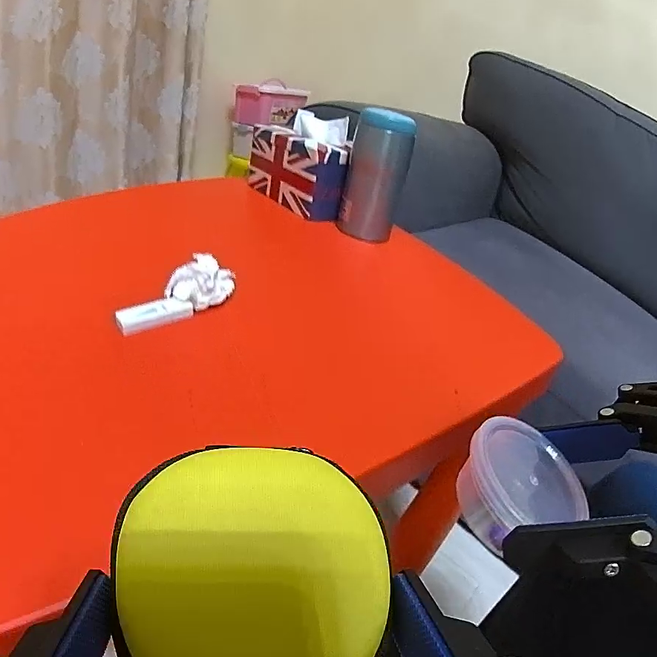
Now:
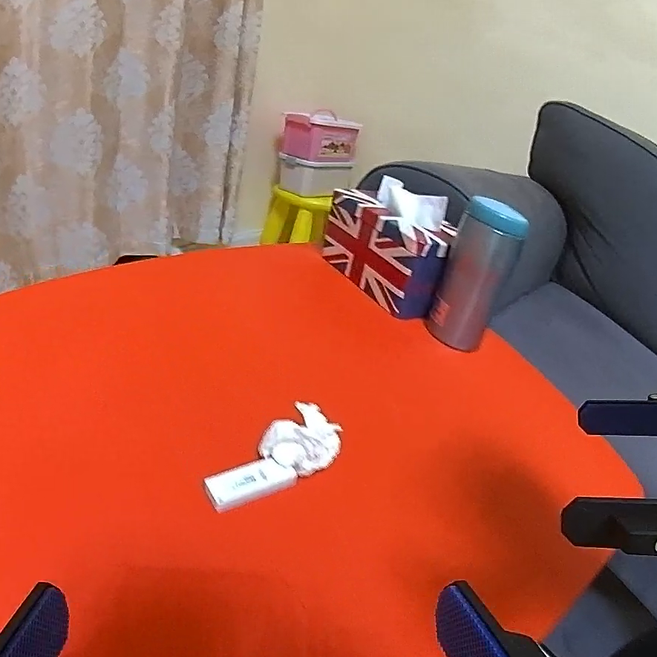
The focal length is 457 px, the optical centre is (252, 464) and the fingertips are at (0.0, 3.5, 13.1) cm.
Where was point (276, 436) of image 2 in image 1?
[175, 278]
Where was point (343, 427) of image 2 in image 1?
[237, 276]
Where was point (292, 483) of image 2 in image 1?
[190, 315]
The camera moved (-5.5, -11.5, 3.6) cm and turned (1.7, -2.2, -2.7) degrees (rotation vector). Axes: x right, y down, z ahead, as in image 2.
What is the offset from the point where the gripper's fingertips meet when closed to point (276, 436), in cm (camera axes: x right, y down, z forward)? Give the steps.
Match in image 1: (175, 278)
Lens distortion: too large to triangulate
Depth ≈ 29.0 cm
Right of the camera = (x − centre x) × depth ÷ focal length = (276 − 252) × 29.0 ÷ 457 = 1.5 cm
Down from the camera = (y − centre y) × depth ÷ focal length = (436 − 464) × 29.0 ÷ 457 = -1.8 cm
Offset = (right, down, depth) − fingertips = (1.5, -1.8, 29.0) − (0.0, 3.5, 13.1) = (1.5, -5.3, 15.9) cm
Would closing now pinch that exact spot? no
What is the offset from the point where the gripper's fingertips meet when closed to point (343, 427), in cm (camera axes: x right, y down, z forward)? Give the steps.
Match in image 1: (237, 276)
Lens distortion: too large to triangulate
Depth ≈ 33.8 cm
Right of the camera ≈ 6.9 cm
Down from the camera ≈ -2.8 cm
Offset = (right, down, depth) − fingertips = (6.9, -2.8, 33.8) − (0.0, 3.5, 13.1) = (6.9, -6.3, 20.7) cm
Would closing now pinch that exact spot? no
